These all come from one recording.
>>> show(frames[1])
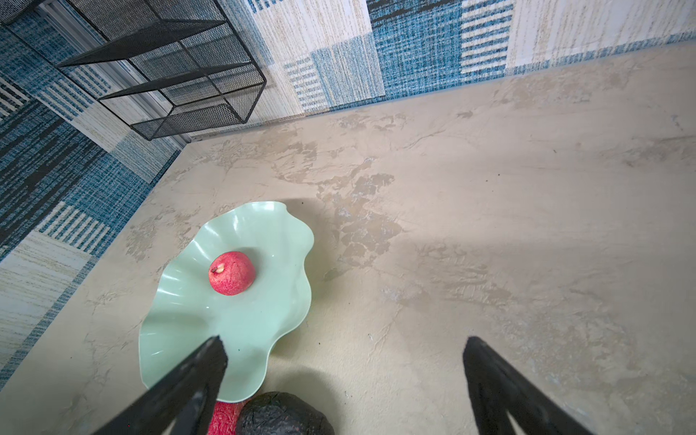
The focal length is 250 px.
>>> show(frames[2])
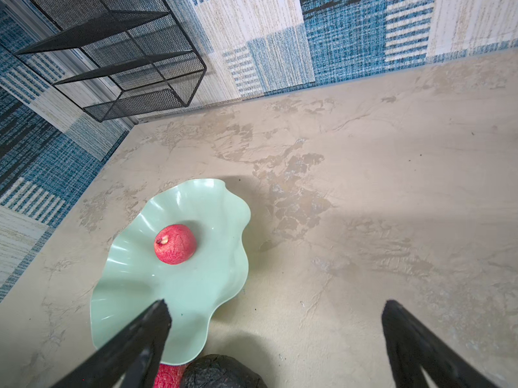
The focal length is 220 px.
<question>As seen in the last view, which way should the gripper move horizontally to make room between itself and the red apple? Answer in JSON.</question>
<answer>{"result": "right"}</answer>
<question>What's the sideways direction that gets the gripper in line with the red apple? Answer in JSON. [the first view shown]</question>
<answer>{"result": "left"}</answer>
